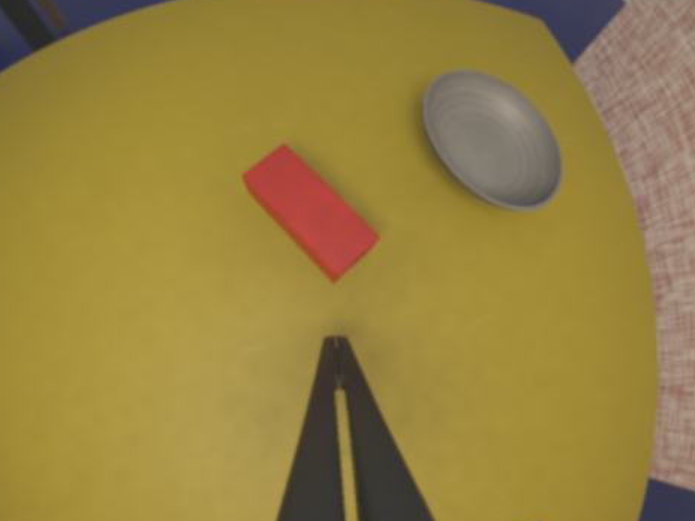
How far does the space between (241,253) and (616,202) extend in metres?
0.369

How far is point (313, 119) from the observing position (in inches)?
8.98

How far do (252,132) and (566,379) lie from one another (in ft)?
1.040

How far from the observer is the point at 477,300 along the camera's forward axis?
21.4 cm

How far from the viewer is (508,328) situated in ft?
0.699

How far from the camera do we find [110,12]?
1.009 metres

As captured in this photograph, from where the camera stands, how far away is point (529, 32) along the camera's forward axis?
1.008 ft

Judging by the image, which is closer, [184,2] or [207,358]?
[207,358]

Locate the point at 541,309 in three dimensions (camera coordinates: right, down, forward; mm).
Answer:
(153, 37, 220)

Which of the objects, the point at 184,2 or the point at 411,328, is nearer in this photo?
the point at 411,328

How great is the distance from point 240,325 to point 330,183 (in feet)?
0.368

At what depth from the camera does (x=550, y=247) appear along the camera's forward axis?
9.17 inches

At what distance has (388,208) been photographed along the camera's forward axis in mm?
219

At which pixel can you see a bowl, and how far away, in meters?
(492, 141), 0.242 meters

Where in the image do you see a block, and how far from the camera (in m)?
(309, 211), 0.181 m

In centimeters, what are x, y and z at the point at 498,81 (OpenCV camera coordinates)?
(13.2, -15.2, 22.7)

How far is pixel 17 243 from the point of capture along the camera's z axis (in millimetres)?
173

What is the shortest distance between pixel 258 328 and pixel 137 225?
4.56 inches
